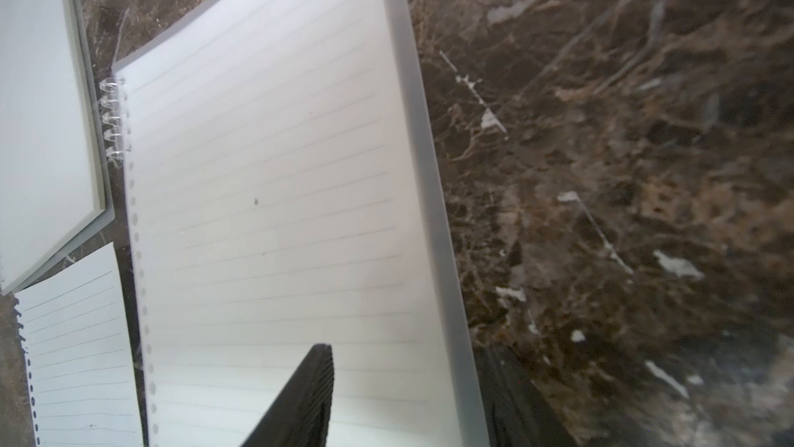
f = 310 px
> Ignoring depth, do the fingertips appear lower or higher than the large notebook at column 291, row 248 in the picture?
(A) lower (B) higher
A
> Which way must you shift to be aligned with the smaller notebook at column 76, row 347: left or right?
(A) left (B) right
A
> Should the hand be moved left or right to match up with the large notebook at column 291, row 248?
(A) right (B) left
B
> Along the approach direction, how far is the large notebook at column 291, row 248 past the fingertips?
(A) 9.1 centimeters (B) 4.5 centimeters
B
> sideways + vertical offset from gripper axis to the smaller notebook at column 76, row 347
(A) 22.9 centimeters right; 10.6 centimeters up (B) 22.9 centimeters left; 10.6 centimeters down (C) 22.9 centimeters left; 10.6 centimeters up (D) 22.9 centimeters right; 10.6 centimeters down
B
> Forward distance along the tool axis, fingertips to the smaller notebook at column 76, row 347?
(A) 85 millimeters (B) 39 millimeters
A
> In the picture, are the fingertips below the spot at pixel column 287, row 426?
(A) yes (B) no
B
